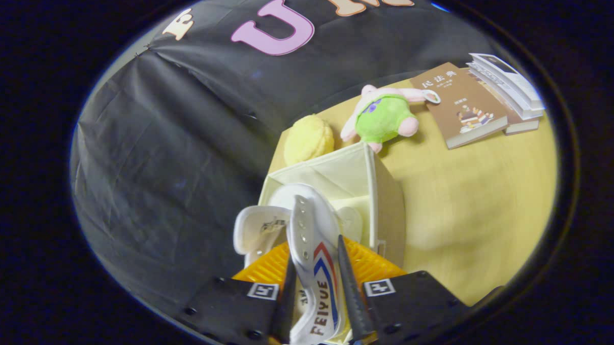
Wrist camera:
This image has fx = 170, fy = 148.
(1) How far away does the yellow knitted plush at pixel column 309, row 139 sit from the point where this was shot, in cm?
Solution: around 43.2 cm
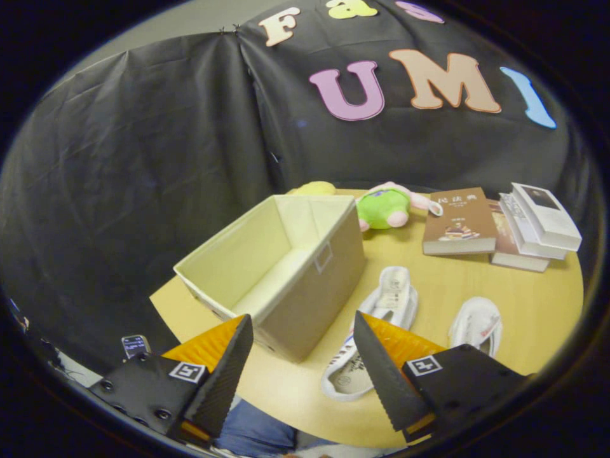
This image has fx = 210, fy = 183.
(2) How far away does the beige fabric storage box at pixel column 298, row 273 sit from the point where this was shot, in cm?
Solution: around 21.4 cm
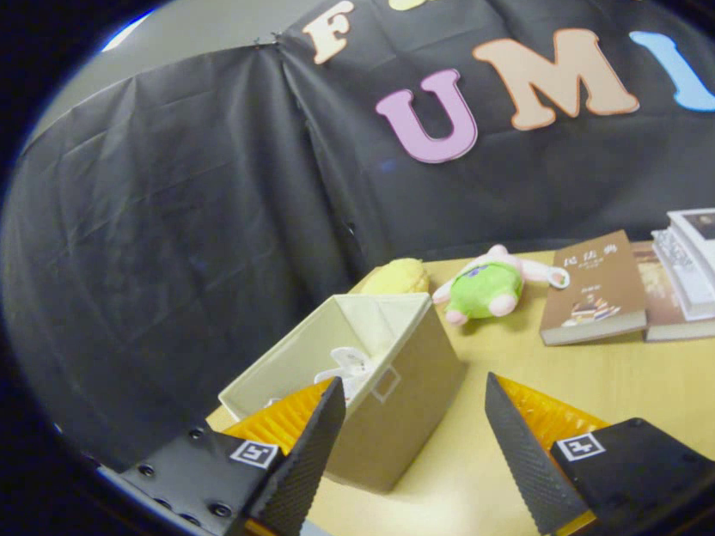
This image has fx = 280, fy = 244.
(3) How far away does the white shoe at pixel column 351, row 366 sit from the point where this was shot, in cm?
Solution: around 43.8 cm
